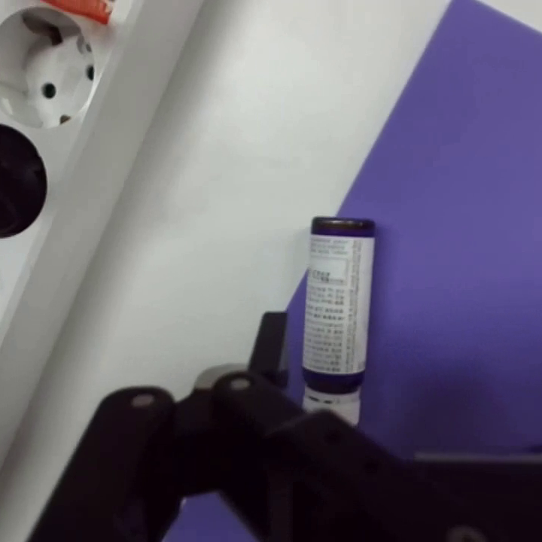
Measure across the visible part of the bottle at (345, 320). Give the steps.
Physical size: about 2.4 cm
Endpoints: (304, 317), (369, 322)
Size in the image = sqrt((369 - 304)^2 + (322 - 317)^2) = 65 px
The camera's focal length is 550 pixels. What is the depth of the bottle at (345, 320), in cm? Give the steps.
Depth = focal length * physical size / size in the image = 550 * 2.4 / 65 = 20.3 cm
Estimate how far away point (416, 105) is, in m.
0.210
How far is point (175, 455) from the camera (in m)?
0.111
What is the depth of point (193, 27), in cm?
22.0
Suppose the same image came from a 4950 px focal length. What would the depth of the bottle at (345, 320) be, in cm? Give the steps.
Depth = focal length * physical size / size in the image = 4950 * 2.4 / 65 = 182.8 cm
